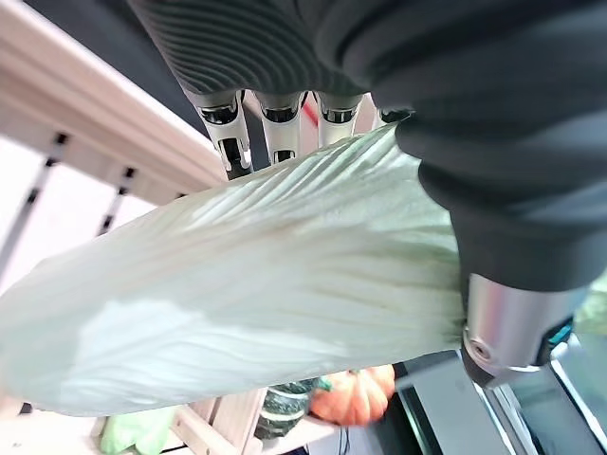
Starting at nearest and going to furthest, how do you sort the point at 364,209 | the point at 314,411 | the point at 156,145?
the point at 364,209
the point at 156,145
the point at 314,411

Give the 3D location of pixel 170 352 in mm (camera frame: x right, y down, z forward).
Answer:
(-45, 34, 95)

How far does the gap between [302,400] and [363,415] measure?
21.2cm

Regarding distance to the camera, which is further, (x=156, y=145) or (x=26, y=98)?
(x=156, y=145)

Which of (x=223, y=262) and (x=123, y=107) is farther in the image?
(x=123, y=107)

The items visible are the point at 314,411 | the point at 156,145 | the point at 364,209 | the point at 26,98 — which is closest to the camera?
the point at 364,209

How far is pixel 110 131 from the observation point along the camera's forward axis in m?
0.375

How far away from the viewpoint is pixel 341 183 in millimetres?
84

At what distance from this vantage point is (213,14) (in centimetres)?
6.1

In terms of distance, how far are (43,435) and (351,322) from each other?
398mm

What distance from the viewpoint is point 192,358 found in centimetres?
9.6

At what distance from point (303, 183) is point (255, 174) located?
1.7 centimetres

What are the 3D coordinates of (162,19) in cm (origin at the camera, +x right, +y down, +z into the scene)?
(-3.2, -4.8, 6.3)

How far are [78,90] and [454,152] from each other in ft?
1.392

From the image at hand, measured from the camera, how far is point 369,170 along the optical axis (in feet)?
0.273

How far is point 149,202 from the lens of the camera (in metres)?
0.427

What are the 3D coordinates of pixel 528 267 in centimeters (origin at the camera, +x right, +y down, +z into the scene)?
(4.3, 0.4, 6.0)

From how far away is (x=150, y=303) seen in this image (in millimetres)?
93

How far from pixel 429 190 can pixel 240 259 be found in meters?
0.054

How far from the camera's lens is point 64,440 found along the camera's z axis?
311 mm

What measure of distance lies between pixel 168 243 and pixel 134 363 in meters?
0.041

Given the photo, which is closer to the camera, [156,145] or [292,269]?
[292,269]

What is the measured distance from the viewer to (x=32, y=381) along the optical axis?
0.105m
